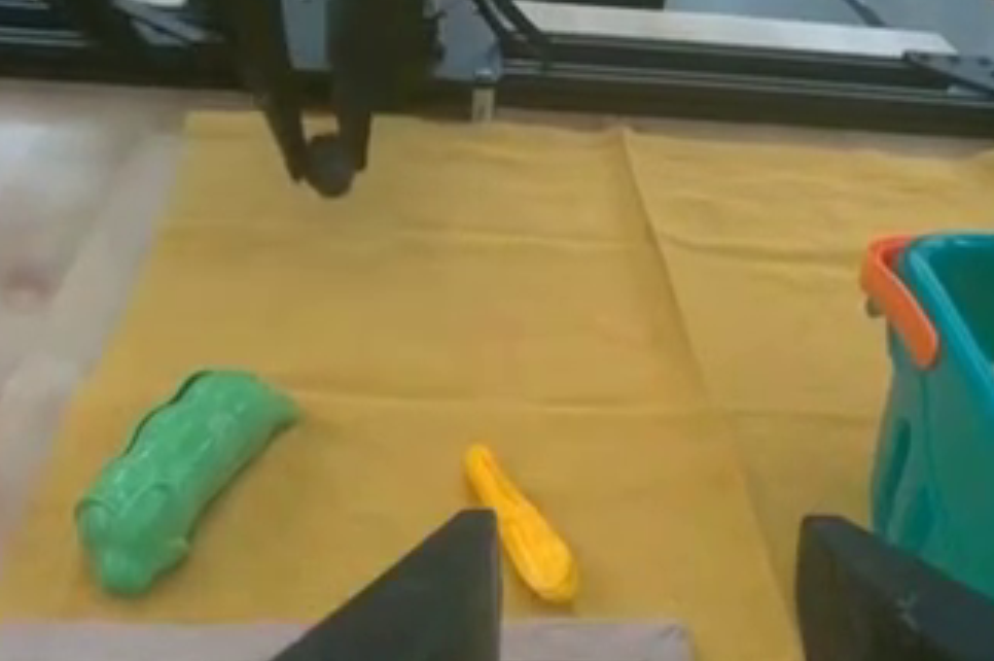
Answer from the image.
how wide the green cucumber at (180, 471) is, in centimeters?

Approximately 3.0 cm.

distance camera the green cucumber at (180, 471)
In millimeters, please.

Approximately 284 mm.

